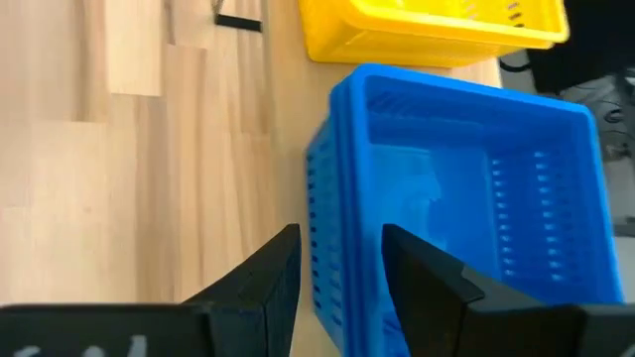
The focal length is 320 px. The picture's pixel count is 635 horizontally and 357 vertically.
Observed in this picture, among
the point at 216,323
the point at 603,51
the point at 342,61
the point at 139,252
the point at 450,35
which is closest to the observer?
the point at 216,323

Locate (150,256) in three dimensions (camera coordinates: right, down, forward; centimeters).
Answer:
(-13.7, 6.2, 26.4)

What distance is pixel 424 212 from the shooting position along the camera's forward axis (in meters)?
0.186

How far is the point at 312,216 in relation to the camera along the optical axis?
0.524ft

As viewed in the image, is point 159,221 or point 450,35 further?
point 159,221

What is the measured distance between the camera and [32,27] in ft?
0.826

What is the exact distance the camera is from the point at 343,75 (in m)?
0.190

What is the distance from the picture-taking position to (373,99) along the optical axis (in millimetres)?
129

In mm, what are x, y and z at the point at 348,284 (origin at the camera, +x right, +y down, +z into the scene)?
(11, 35, 108)

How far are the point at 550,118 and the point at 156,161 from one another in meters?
0.282

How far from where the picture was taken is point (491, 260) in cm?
20.0

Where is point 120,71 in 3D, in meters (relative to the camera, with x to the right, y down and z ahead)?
(-0.168, -0.093, 0.274)

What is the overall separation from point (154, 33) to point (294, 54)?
18.5cm

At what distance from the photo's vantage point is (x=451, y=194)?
0.196 m

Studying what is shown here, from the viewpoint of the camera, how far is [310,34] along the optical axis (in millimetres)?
171

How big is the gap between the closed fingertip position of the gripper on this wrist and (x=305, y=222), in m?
0.060

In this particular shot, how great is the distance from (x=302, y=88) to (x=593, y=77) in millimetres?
2443

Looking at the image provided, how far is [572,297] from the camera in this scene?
0.545 feet

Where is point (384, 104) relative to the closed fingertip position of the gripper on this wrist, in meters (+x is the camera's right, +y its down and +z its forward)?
(0.018, -0.050, 0.025)

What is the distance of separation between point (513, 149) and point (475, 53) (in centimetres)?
6.4

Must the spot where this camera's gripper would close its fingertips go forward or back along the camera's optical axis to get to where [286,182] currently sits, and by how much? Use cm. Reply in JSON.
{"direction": "forward", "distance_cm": 5.9}

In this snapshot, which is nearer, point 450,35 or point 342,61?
point 450,35

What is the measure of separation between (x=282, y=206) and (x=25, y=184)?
21.0cm

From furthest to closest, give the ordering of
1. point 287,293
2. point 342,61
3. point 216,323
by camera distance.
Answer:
point 342,61
point 287,293
point 216,323

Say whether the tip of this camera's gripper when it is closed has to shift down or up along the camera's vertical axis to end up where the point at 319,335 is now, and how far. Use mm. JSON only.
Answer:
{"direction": "down", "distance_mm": 59}

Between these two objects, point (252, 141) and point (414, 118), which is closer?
point (414, 118)

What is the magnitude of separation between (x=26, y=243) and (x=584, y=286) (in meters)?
0.353
